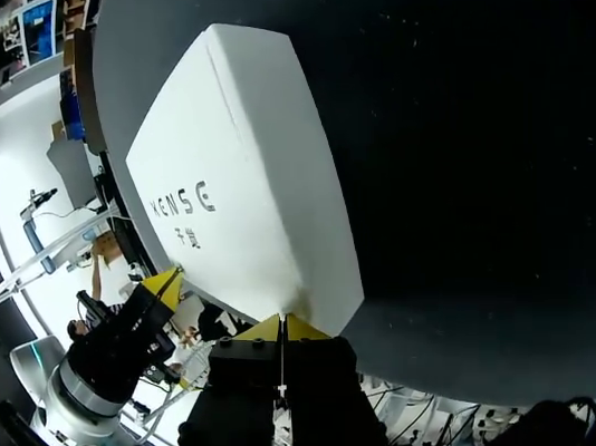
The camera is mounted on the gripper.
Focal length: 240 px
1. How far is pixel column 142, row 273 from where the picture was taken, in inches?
52.9 in.
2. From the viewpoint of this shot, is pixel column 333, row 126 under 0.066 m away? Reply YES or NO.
NO.
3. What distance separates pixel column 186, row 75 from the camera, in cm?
6.9 cm.
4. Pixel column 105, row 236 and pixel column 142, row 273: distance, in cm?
81.9 cm.
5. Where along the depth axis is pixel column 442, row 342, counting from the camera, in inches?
3.6 in.
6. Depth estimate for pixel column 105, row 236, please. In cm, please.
165.8 cm.
